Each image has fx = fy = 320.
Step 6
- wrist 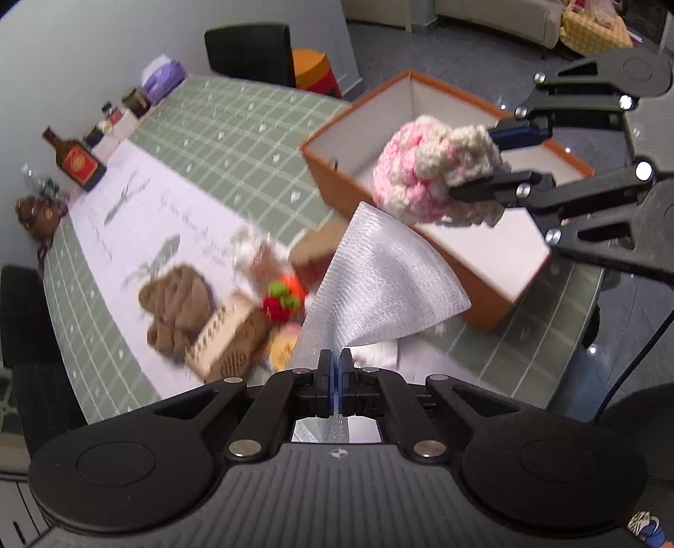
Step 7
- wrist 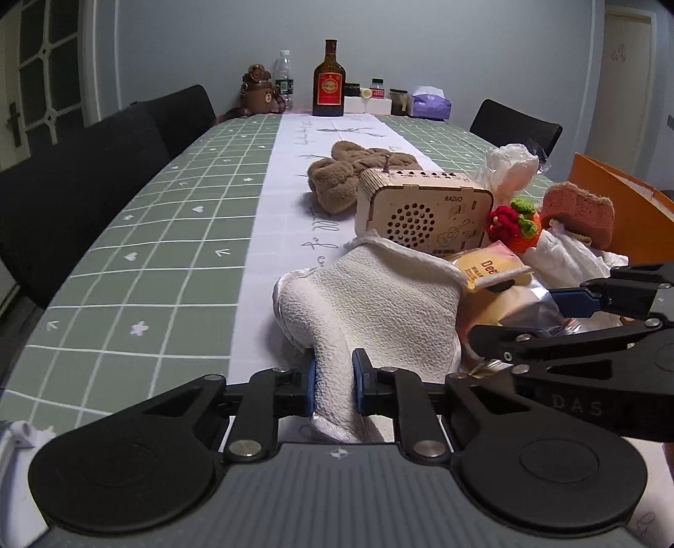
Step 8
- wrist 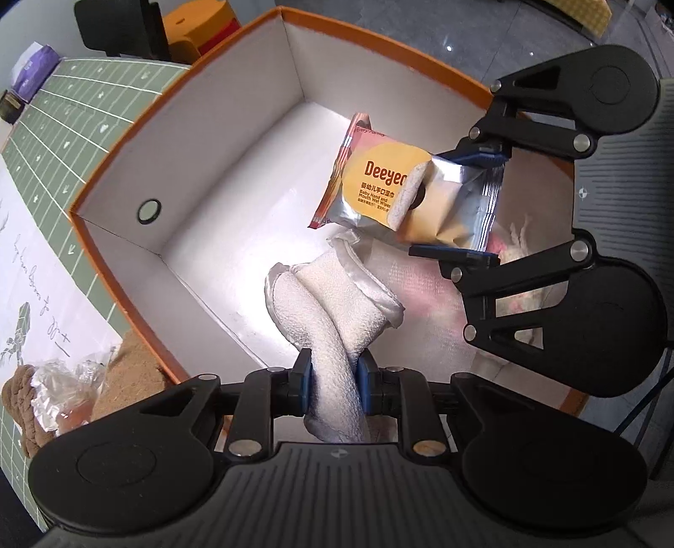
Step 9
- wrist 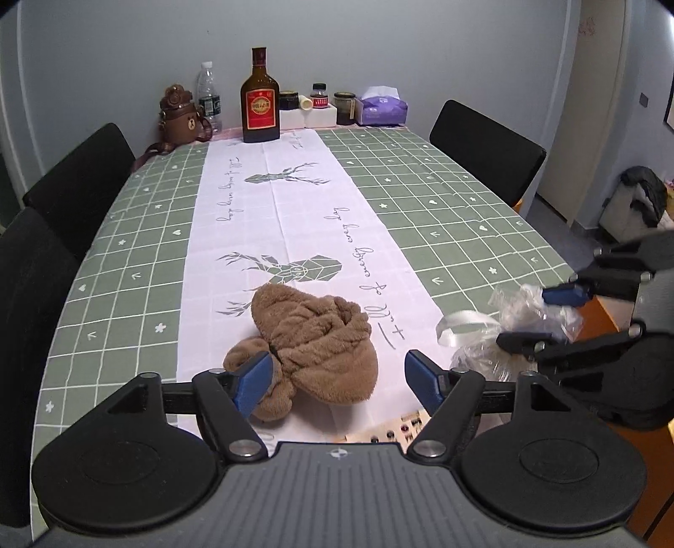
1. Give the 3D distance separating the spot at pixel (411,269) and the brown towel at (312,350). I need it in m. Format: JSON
{"estimate_m": 0.212}
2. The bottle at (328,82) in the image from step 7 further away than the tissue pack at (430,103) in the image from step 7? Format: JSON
{"estimate": false}
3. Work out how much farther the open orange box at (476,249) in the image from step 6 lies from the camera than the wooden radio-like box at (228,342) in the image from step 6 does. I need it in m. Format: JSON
{"estimate_m": 0.048}
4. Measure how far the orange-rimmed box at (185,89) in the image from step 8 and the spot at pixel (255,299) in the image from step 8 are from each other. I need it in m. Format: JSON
{"estimate_m": 0.159}
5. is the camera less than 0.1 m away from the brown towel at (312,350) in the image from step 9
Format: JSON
{"estimate": false}
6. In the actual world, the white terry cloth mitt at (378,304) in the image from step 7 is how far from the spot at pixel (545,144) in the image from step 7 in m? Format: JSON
{"estimate_m": 0.762}
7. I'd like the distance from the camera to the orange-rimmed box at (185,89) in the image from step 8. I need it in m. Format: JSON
{"estimate_m": 0.163}
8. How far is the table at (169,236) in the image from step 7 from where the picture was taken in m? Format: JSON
{"estimate_m": 0.291}
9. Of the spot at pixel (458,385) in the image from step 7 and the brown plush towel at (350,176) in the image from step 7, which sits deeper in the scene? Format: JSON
{"estimate": "brown plush towel at (350,176) in the image from step 7"}
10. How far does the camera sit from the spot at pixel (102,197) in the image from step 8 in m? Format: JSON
{"estimate_m": 0.160}
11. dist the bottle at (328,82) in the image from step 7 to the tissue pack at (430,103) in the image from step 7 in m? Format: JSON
{"estimate_m": 0.381}
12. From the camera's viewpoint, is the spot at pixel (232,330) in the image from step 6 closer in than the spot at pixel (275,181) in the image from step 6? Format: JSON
{"estimate": true}
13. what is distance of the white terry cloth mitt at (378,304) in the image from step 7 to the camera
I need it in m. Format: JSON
{"estimate_m": 0.166}
